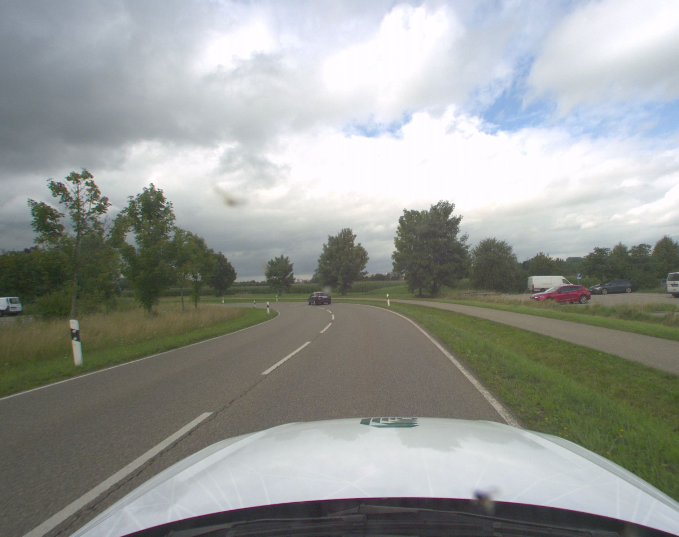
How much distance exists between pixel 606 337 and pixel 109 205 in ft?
62.2

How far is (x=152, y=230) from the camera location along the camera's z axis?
2076 cm

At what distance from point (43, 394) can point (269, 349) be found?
14.1ft

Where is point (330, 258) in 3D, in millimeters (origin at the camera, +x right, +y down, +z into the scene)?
(-1086, -1609, 57449)

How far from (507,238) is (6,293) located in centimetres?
6225

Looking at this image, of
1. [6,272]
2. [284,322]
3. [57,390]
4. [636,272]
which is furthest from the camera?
[6,272]

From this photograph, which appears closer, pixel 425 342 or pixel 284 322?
pixel 425 342

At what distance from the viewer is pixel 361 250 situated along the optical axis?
2360 inches

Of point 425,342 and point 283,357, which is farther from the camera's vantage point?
point 425,342

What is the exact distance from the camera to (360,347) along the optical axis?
8642mm

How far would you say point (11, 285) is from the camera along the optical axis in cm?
4412

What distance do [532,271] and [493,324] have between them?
160 ft

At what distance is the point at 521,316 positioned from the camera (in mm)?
15867

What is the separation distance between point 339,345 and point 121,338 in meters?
8.85

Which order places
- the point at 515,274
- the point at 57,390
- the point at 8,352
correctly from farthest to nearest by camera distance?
the point at 515,274 → the point at 8,352 → the point at 57,390

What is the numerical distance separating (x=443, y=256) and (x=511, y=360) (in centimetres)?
3438

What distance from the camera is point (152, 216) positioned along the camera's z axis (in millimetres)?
21296

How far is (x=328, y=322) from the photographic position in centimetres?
1640

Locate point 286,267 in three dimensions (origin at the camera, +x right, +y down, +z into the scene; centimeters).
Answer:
(-1015, -4, 7312)

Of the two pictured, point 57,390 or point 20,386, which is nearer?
point 57,390

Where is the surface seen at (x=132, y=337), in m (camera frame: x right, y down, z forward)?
(-7.49, 2.54, 13.93)

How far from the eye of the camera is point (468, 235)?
131 ft

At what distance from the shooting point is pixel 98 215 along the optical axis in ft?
56.4
